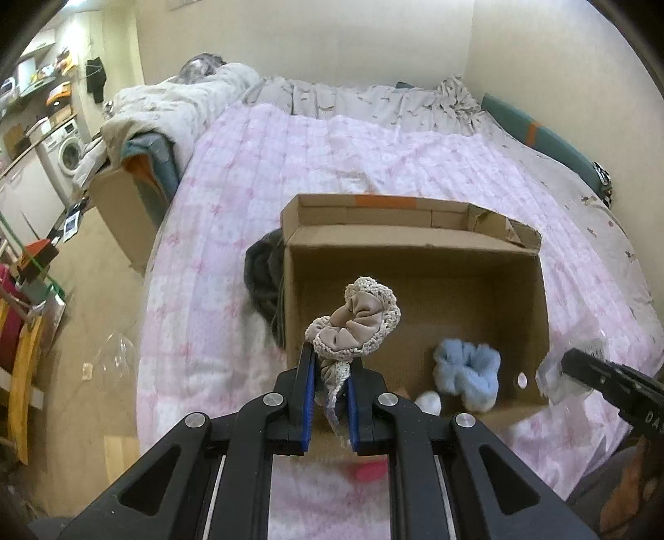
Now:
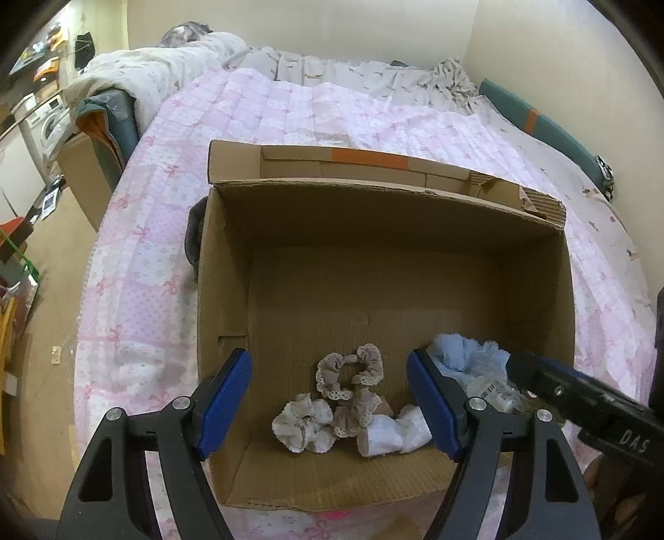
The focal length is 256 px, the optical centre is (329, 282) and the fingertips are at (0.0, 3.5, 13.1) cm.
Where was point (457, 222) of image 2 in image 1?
[451, 260]
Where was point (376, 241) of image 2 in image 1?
[394, 274]
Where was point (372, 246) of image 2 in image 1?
[391, 277]
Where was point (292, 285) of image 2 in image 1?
[333, 308]
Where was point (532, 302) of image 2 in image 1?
[516, 311]
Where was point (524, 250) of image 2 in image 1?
[510, 271]
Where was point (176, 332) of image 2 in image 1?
[239, 347]
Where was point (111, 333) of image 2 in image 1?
[181, 349]
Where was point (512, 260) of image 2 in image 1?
[502, 279]
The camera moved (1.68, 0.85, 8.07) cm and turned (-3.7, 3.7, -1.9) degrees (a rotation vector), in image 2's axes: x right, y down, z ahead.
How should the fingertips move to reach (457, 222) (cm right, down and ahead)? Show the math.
Match in image 1: (451, 260)
Lens distortion: too large to triangulate
Depth ≈ 16.5 cm
Right of the camera ≈ 9.3 cm
Down from the camera ≈ -4.4 cm
From the fingertips = (right, down, depth) - fingertips = (9.3, -4.4, 16.5) - (0.0, 3.5, 13.1) = (9.3, -7.9, 3.4) cm
Between the fingers? no
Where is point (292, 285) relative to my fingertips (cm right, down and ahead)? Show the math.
Match in image 1: (333, 308)
Lens distortion: small
With the camera's turn undone = (333, 308) rotated by (3.7, -3.7, 1.9) degrees = (316, 291)
Disparity in x = 316 - 292 = 24 px
Pixels from centre = 316 - 329 = -13 px
Depth = (focal length · move right - pixels from centre · move ahead) / disparity = (256 · 1.68 - (-13) · 8.07) / 24 = (430.08 - (-104.91)) / 24 = 534.99 / 24 = 22.3 cm
Right of the camera = (x - centre x) · depth / focal length = (292 - 329) · 22.3 / 256 = -3.2 cm
Down from the camera = (y - centre y) · depth / focal length = (285 - 282) · 22.3 / 256 = 0.3 cm
From the fingertips = (right, down, depth) - fingertips = (-3.2, 0.3, 22.3) - (0.0, 3.5, 13.1) = (-3.2, -3.2, 9.2) cm
Between the fingers? no
